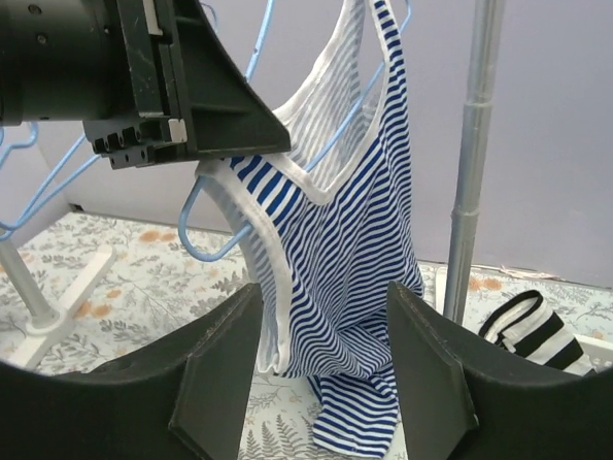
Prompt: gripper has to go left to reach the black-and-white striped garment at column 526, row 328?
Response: Nope.

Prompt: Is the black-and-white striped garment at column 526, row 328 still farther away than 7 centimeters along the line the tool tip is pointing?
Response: Yep.

